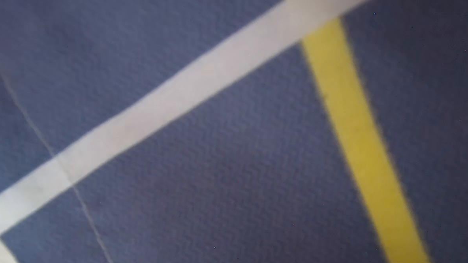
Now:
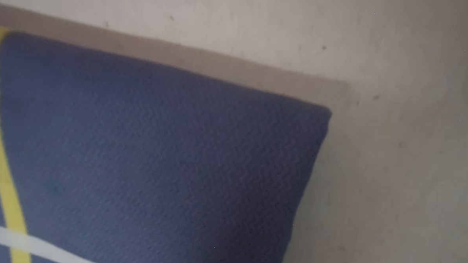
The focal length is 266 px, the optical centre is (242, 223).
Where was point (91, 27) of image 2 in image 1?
out of view
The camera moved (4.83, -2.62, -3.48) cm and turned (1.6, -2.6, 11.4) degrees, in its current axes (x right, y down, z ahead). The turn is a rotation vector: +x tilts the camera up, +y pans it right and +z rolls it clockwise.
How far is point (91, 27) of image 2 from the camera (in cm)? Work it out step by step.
Match in image 1: out of view, so can't triangulate
Depth ≈ 9.0 cm
